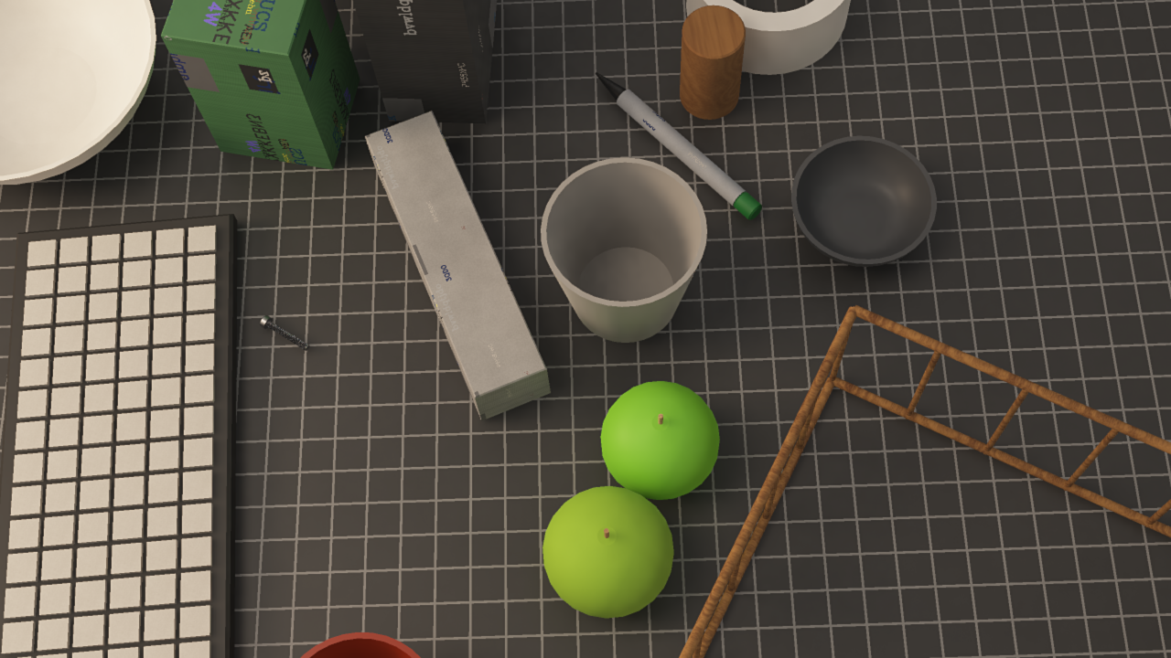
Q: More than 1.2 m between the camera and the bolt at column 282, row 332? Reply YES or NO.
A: NO
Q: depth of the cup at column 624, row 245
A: approx. 0.91 m
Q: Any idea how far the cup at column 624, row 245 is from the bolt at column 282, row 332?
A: approx. 0.21 m
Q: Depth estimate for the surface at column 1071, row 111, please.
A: approx. 0.94 m
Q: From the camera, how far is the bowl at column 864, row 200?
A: approx. 0.91 m
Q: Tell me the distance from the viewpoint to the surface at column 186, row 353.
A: approx. 0.88 m
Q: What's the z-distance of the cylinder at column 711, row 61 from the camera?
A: approx. 0.88 m
